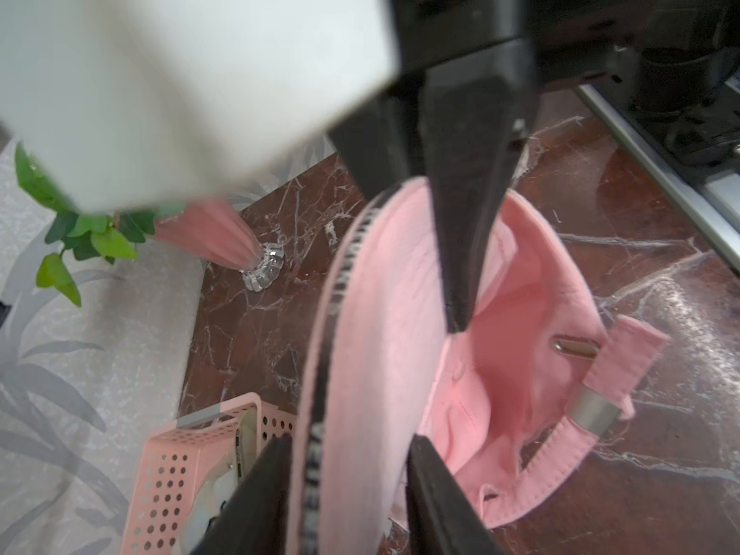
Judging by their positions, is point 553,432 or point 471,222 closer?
point 471,222

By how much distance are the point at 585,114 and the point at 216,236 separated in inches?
19.83

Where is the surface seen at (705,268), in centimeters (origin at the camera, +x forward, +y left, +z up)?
(28.4, -28.0, 0.7)

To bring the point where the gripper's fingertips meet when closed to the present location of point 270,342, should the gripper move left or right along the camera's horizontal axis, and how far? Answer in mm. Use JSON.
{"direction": "left", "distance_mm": 151}

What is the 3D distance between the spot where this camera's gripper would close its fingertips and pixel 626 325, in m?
0.125

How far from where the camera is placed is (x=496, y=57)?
0.211ft

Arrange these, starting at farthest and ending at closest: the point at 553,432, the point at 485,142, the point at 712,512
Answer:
the point at 712,512 > the point at 553,432 > the point at 485,142

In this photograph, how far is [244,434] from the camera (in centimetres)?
32.3

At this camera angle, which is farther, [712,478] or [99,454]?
[99,454]

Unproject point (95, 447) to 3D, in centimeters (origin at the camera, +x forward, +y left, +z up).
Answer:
(42.6, 40.4, -23.3)

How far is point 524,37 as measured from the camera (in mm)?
65

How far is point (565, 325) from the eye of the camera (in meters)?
0.163

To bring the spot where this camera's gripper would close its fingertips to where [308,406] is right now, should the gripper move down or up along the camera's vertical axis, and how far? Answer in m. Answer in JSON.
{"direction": "up", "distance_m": 0.030}

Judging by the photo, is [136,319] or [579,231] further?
[136,319]

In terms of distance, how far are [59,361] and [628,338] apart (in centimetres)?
63.7

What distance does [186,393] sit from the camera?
1.715ft

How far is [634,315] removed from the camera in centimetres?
29.1

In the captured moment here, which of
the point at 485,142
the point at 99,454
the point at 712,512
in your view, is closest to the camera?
the point at 485,142

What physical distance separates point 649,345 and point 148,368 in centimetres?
65.6

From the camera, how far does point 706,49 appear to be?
0.289 meters

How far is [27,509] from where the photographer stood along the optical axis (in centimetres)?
35.0

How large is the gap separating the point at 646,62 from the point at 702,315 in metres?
0.223

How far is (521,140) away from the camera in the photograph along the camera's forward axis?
77 millimetres

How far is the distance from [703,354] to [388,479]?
1.036ft

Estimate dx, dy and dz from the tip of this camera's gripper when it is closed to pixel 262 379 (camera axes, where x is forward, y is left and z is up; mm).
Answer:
(359, 155, -93)

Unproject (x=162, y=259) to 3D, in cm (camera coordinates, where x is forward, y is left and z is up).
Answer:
(62.5, 43.9, 3.6)

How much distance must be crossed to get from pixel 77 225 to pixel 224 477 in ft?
0.950
